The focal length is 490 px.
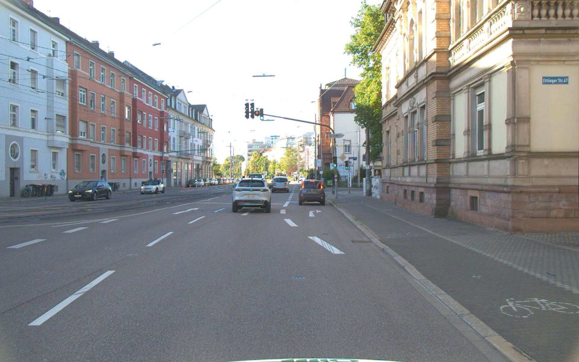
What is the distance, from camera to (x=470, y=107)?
633 inches

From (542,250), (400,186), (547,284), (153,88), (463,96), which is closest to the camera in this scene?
(547,284)

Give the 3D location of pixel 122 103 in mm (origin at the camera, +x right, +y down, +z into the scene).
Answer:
(-22421, -9329, 63467)

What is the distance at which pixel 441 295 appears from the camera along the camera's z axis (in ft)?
21.0

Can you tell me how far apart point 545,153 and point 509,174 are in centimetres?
100

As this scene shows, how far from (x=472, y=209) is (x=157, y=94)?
71.5 meters

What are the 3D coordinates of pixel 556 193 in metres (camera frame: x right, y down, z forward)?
(6.83, 0.38, 12.70)

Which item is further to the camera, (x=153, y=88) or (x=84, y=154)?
(x=153, y=88)

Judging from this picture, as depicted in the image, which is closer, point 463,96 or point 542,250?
point 542,250

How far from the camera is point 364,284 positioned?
7.07m

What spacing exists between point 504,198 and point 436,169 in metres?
5.09

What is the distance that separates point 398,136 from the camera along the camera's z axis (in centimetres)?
2542

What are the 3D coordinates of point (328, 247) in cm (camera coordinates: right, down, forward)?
(77, 148, 1090)

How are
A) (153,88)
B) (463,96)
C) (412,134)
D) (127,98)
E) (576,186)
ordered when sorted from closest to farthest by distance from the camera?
(576,186) → (463,96) → (412,134) → (127,98) → (153,88)

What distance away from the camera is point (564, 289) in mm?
6260

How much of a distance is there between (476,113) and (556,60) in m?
3.61

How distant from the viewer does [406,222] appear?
1606 centimetres

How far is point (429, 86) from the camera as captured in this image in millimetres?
19112

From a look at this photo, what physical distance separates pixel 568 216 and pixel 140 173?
216 feet

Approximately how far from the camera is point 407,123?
78.9 feet

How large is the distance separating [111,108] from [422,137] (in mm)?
49181

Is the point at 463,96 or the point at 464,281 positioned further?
the point at 463,96

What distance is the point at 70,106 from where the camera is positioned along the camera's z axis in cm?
4977
